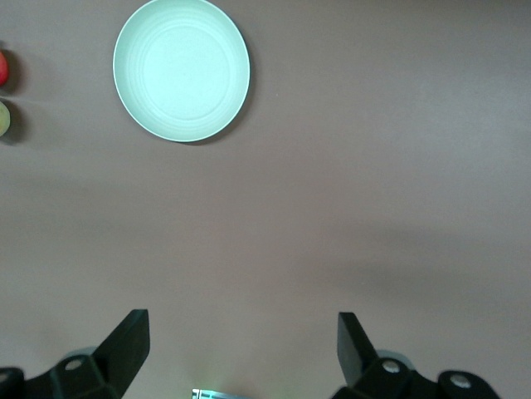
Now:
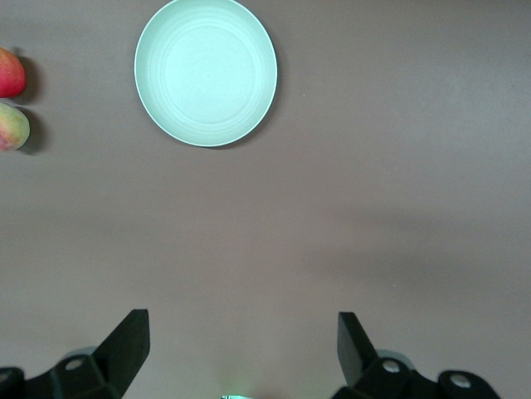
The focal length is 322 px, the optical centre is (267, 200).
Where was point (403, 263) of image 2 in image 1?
[372, 262]
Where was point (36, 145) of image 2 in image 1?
[16, 136]
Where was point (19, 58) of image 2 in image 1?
[2, 51]
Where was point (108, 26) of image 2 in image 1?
[89, 23]
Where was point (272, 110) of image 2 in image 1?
[246, 109]
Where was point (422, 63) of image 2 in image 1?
[390, 67]
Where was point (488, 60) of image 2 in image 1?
[452, 66]
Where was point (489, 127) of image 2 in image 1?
[455, 131]
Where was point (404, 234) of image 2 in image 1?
[373, 233]
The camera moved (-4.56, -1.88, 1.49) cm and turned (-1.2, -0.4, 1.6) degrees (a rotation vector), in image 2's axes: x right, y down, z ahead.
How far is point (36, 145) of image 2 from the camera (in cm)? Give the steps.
Same point in image 1: (16, 136)
Lens distortion: small
With the camera's turn undone = (16, 136) rotated by (1.2, 0.4, -1.6) degrees = (17, 136)
Parallax in x = 17 - 36 = -19 px
Pixels from centre = 17 - 267 = -250 px
Depth = (focal length * move right - pixels from centre * move ahead) / parallax = (322 * (-4.56) - (-250) * 1.49) / (-19) = (-1468.32 - (-372.5)) / (-19) = -1095.82 / (-19) = 57.7 cm
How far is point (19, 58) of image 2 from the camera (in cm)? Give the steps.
Same point in image 1: (2, 51)
Lens distortion: small
With the camera's turn undone = (2, 51) rotated by (1.2, 0.4, -1.6) degrees = (-1, 51)
Parallax in x = -1 - 19 = -20 px
Pixels from centre = -1 - 267 = -268 px
Depth = (focal length * move right - pixels from centre * move ahead) / parallax = (322 * (-4.56) - (-268) * 1.49) / (-20) = (-1468.32 - (-399.32)) / (-20) = -1069 / (-20) = 53.5 cm
